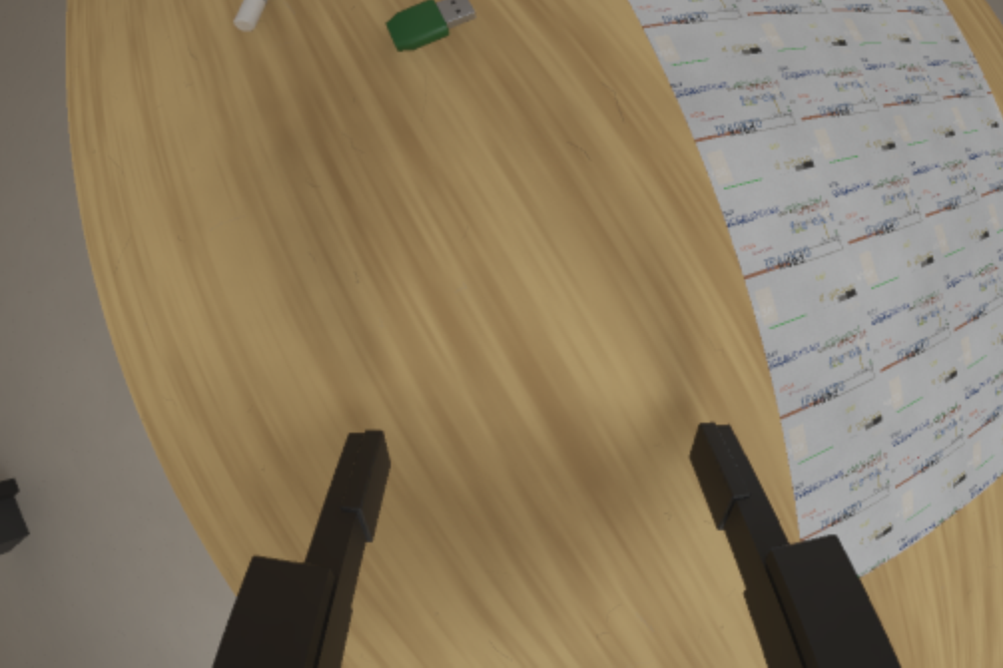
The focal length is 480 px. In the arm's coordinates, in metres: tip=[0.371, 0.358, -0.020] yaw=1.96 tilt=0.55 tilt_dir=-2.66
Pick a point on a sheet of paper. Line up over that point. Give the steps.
Sheet of paper: pixel (864, 226)
Where the gripper would land: (542, 437)
Error right in the image ≈ 0.127 m
Error up in the image ≈ 0.073 m
Image right, in the arm's axes = (cos(yaw), sin(yaw)) = (cos(1.96), sin(1.96)) = (-0.379, 0.925)
Image up, in the arm's axes = (-sin(yaw), cos(yaw)) = (-0.925, -0.379)
Move = error right · image right + error up · image up = 0.127 · (-0.379, 0.925) + 0.073 · (-0.925, -0.379) = (-0.116, 0.090) m
Goal = tip + move = (0.371, 0.358) + (-0.116, 0.090) = (0.255, 0.448) m
Distance to move = √((-0.116)² + 0.090²) = 0.147 m
Lined up before moving (within 0.02 m)? 0.147 ≥ 0.02, so no
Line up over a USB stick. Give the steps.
USB stick: pixel (427, 22)
Where the gripper would land: (542, 437)
Error right in the image ≈ -0.041 m
Error up in the image ≈ 0.149 m
Image right, in the arm's axes = (cos(yaw), sin(yaw)) = (cos(1.96), sin(1.96)) = (-0.379, 0.925)
Image up, in the arm's axes = (-sin(yaw), cos(yaw)) = (-0.925, -0.379)
Move = error right · image right + error up · image up = -0.041 · (-0.379, 0.925) + 0.149 · (-0.925, -0.379) = (-0.122, -0.094) m
Goal = tip + move = (0.371, 0.358) + (-0.122, -0.094) = (0.249, 0.264) m
Distance to move = √((-0.122)² + (-0.094)²) = 0.154 m
Lined up before moving (within 0.02 m)? 0.154 ≥ 0.02, so no
